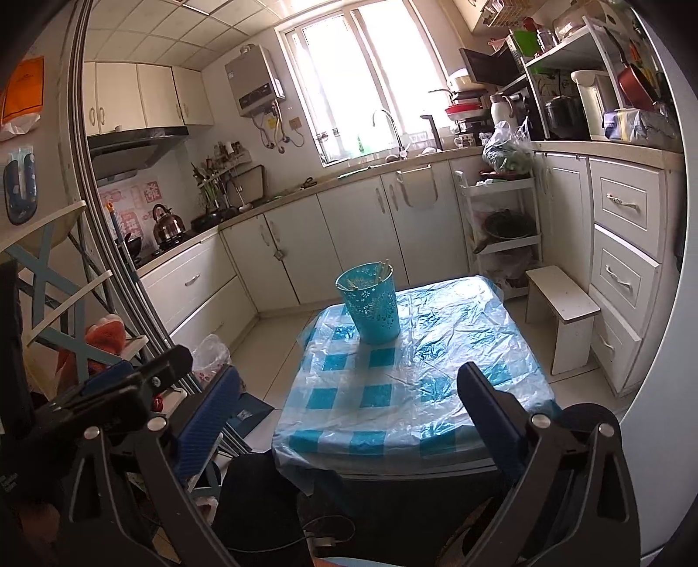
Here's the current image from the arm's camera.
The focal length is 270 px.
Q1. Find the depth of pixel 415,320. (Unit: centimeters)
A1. Around 66.0 cm.

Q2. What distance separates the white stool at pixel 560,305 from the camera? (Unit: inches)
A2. That's 28.3 in.

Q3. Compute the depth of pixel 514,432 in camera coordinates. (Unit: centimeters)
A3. 7.0 cm from the camera.

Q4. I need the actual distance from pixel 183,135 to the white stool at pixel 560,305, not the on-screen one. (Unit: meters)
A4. approx 2.329 m

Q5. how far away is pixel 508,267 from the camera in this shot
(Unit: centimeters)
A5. That's 118.2 cm.

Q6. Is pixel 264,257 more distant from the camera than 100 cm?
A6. Yep

